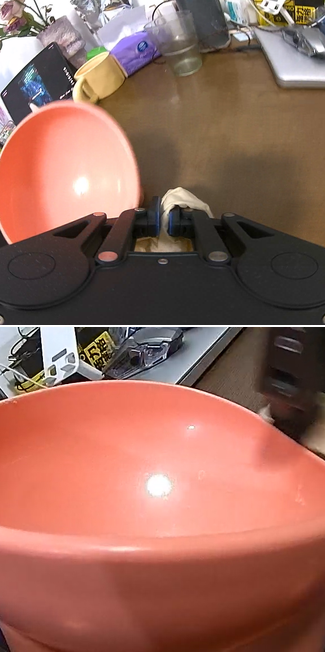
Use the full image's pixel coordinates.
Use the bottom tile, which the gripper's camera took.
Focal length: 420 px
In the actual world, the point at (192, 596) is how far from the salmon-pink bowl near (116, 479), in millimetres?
Between the point at (192, 596) and the salmon-pink bowl near (116, 479), the distance is 107 mm.

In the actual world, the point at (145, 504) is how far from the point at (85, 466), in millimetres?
Between the point at (145, 504) and the point at (85, 466), the distance is 29 mm.

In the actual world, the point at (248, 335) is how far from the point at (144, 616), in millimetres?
Between the point at (248, 335) and the point at (144, 616), the distance is 433 mm.

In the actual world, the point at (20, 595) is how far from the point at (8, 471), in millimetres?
Between the point at (20, 595) and the point at (8, 471), the distance is 88 mm.

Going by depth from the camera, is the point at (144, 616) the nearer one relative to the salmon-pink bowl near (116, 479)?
yes

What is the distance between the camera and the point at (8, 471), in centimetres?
The camera sees the point at (8, 471) at a depth of 15.0 cm.

